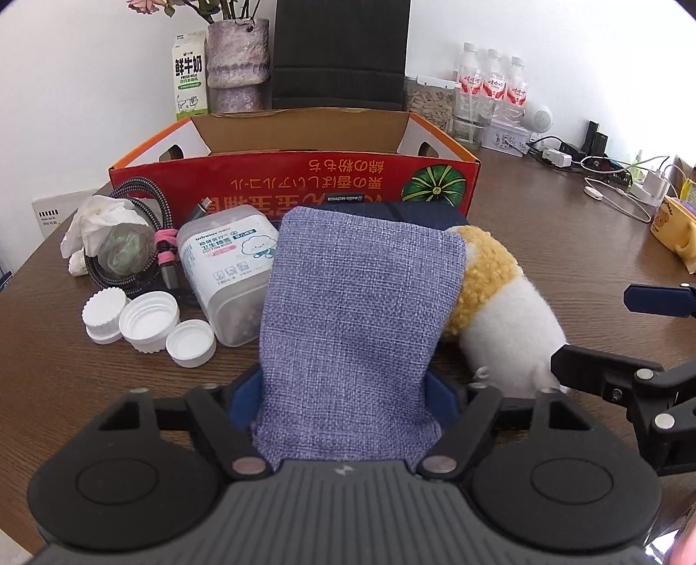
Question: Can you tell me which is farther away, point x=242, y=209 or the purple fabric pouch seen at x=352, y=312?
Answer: Point x=242, y=209

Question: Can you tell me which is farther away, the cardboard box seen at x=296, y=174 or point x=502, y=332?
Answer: The cardboard box seen at x=296, y=174

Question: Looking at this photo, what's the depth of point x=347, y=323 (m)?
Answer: 0.148 m

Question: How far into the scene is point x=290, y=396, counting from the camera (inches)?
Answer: 5.4 in

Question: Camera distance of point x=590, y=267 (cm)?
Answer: 27.4 cm

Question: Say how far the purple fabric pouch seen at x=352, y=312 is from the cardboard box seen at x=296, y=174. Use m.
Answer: 0.144 m

